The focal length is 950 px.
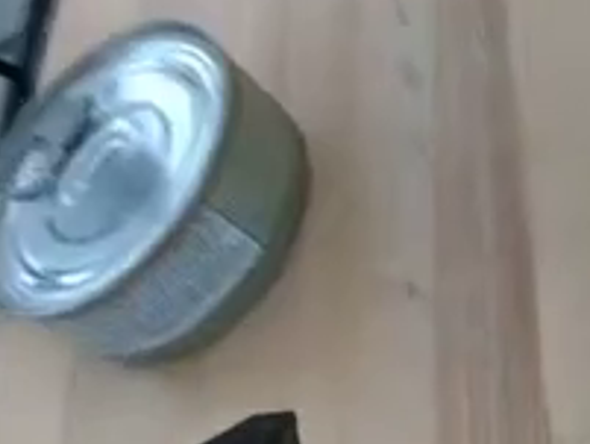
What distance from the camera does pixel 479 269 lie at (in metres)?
0.21

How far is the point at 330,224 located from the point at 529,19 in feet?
0.24

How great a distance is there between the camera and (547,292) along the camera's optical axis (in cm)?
19.2

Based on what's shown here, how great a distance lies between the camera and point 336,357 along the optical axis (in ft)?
0.72

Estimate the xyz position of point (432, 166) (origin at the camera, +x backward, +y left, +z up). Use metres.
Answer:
(-0.231, -0.034, 0.014)

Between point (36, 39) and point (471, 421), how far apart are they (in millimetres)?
265

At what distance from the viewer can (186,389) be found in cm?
24.6

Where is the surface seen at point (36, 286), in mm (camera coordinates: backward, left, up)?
(-242, 59, -16)

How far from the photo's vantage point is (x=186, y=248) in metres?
0.23

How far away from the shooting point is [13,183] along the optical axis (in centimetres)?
27.2

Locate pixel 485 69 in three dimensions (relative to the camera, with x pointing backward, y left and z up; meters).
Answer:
(-0.235, -0.048, 0.038)

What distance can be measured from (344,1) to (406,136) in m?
0.06

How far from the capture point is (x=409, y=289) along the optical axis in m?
0.22

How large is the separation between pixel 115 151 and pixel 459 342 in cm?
10.2

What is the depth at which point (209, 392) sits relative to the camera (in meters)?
0.24

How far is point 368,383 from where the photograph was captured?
21.1 cm
